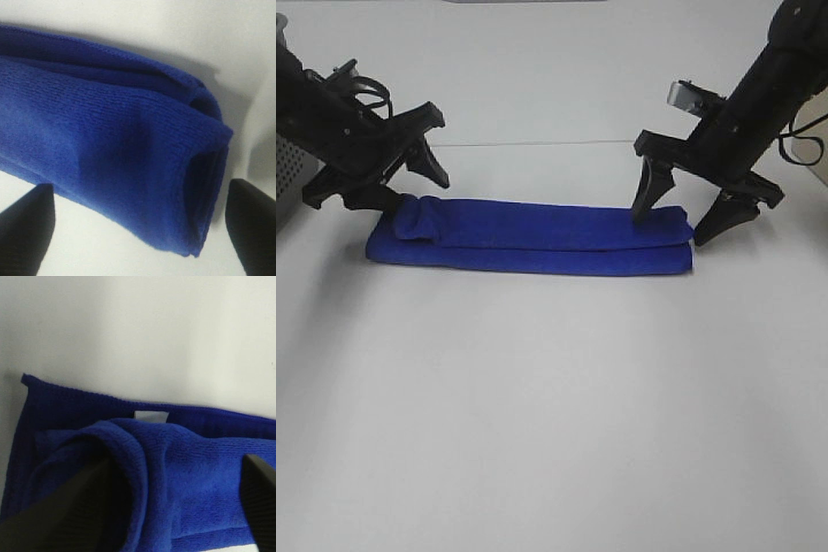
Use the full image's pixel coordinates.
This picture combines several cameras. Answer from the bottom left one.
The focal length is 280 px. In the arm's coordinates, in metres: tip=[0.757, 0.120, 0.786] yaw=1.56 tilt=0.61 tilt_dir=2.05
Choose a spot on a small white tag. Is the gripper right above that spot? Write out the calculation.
Small white tag: pixel (151, 415)
Where the gripper would land: (157, 465)
Offset right in the picture ≈ 0.018 m (measured parallel to the ground, though from here the point appears left of the landing spot)
Offset up in the picture ≈ 0.017 m
Picture right, in the arm's axes = (cos(yaw), sin(yaw)) = (cos(1.56), sin(1.56)) = (0.011, 1.000)
Picture up, in the arm's axes = (-sin(yaw), cos(yaw)) = (-1.000, 0.011)
Move = offset right · picture right + offset up · picture up = 0.018 · (0.011, 1.000) + 0.017 · (-1.000, 0.011) = (-0.017, 0.018) m
Target = tip + move = (0.757, 0.120) + (-0.017, 0.018) = (0.740, 0.138) m
Length of the move = √((-0.017)² + 0.018²) = 0.025 m
Lined up (within 0.02 m)? 0.025 ≥ 0.02, so no
